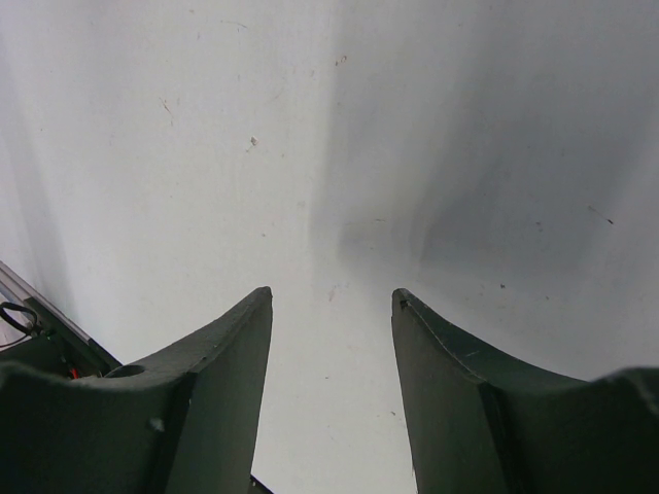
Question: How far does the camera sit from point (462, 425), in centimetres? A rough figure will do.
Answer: 7 centimetres

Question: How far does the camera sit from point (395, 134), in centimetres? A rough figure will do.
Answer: 14 centimetres

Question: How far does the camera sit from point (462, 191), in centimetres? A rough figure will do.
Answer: 14 centimetres

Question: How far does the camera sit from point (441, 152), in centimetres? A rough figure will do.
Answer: 14 centimetres

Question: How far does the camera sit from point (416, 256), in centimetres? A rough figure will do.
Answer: 15 centimetres

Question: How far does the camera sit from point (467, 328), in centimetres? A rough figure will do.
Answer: 15 centimetres

